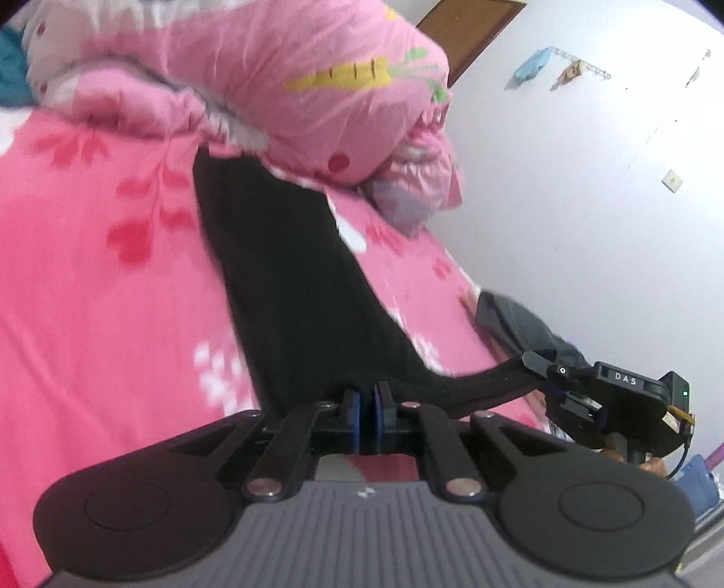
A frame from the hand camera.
Q: checking depth order, the pink flowered bedspread near (x=104, y=317) or the long black garment near (x=290, y=272) nearer the camera?
A: The pink flowered bedspread is closest.
Q: checking depth order, the spot at (x=287, y=34) or the rolled pink quilt near (x=294, y=86) nearer the camera?
A: The spot at (x=287, y=34) is closest.
Q: checking depth order, the spot at (x=602, y=310) or the spot at (x=252, y=97) nearer the camera?
A: The spot at (x=252, y=97) is closest.
